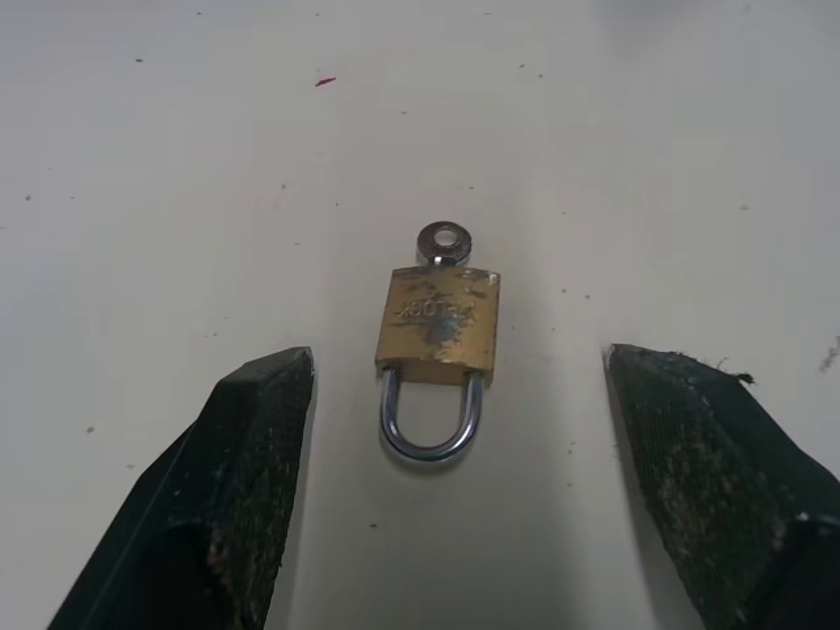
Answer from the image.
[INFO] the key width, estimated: 0.012 metres
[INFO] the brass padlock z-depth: 0.100 metres
